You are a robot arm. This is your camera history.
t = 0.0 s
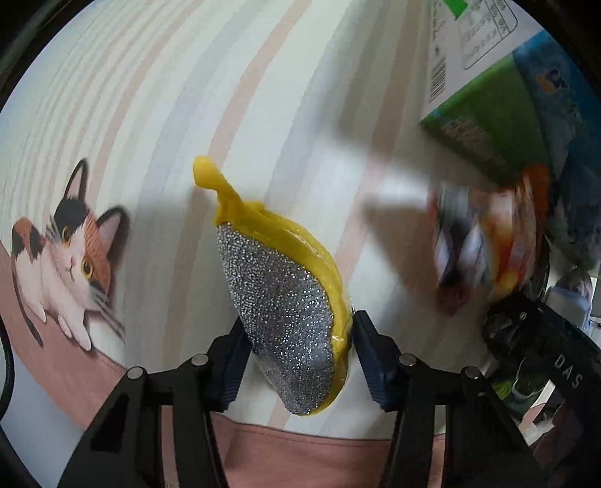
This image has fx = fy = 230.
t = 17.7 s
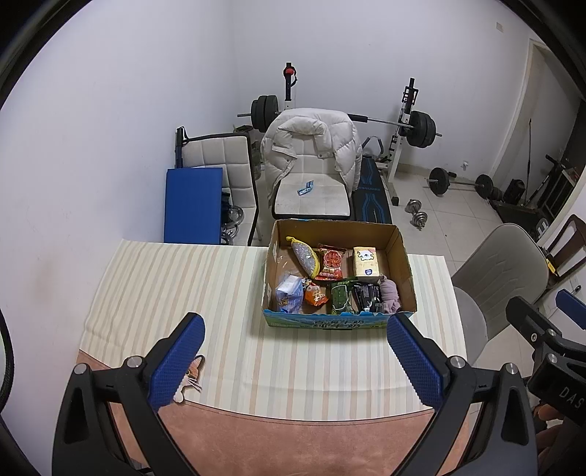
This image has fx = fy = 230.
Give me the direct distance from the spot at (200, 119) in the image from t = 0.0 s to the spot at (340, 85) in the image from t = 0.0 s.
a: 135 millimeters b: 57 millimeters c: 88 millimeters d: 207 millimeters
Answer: c
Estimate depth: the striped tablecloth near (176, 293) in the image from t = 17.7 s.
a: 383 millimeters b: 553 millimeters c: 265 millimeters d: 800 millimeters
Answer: b
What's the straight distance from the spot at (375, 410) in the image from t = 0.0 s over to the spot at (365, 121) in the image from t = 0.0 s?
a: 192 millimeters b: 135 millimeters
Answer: a
